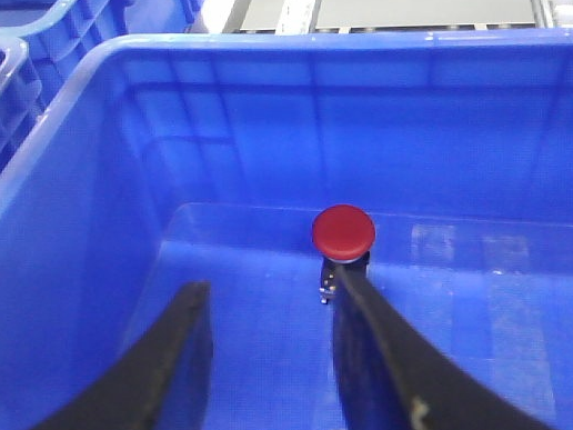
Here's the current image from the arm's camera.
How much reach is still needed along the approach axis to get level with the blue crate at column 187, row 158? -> Approx. 284mm.
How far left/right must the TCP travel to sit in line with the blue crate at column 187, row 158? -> Left: 57mm.
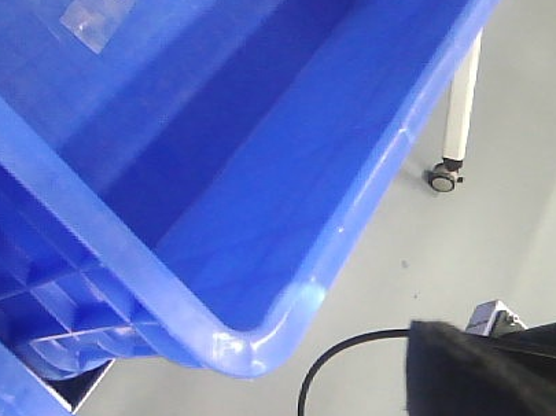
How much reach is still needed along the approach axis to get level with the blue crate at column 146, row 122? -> Approx. 316mm.
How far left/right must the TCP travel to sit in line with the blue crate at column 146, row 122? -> Left: 23mm.
